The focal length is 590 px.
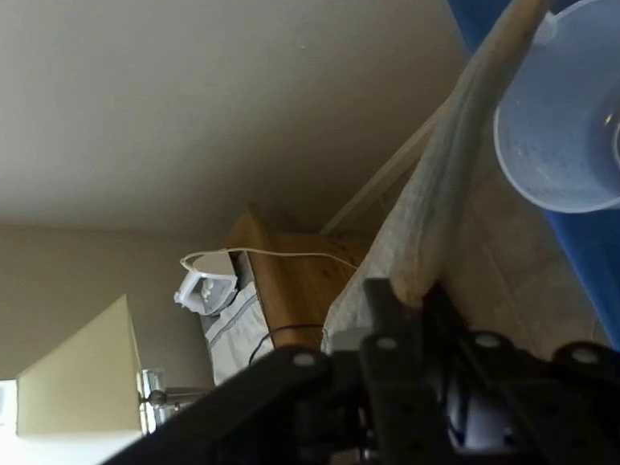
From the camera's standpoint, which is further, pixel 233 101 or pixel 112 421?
pixel 233 101

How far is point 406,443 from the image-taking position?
8.8 cm

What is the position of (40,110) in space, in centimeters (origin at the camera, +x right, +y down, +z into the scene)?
(-60.2, -27.3, 131.0)

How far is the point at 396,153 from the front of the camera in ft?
6.014

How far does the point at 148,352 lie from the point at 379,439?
1642 mm

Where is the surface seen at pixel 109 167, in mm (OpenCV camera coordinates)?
(-524, -170, 1533)

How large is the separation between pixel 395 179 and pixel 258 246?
0.663 meters

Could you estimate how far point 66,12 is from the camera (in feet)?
3.690

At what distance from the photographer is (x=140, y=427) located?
1.024m

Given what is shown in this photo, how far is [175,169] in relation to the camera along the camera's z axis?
1612 millimetres

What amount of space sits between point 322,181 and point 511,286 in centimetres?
64.4

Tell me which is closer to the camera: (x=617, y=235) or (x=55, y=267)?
(x=617, y=235)

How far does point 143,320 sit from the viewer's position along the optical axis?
1.680 meters

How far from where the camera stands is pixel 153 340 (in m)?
1.660

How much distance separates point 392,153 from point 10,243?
44.80 inches

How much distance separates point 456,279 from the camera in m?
1.766

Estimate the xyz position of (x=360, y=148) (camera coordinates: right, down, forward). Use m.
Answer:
(0.149, -0.251, 1.761)

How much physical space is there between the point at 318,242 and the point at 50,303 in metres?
0.744

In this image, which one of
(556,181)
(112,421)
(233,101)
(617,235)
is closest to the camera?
(556,181)

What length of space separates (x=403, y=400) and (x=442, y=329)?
0.044 m

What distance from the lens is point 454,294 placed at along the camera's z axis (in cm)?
176.4

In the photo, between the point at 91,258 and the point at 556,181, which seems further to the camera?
the point at 91,258

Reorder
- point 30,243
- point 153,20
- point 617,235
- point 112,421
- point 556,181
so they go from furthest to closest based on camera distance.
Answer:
1. point 30,243
2. point 153,20
3. point 112,421
4. point 617,235
5. point 556,181
